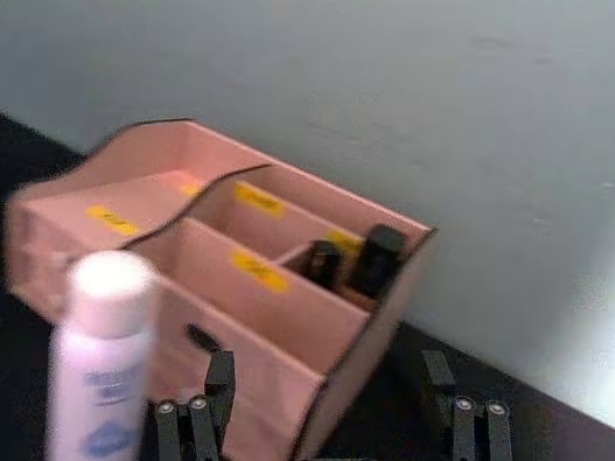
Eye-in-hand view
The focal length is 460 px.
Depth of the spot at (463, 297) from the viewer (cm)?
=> The z-distance from the camera to the spot at (463, 297) is 48 centimeters.
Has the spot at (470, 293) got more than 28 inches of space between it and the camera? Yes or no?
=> no
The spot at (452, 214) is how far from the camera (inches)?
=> Seen from the camera, the spot at (452, 214) lies at a depth of 18 inches.
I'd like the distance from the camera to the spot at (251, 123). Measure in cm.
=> The range from the camera to the spot at (251, 123) is 53 centimeters.
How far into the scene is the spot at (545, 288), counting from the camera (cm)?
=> The distance between the lens and the spot at (545, 288) is 44 centimeters.
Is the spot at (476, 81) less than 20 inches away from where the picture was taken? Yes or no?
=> yes
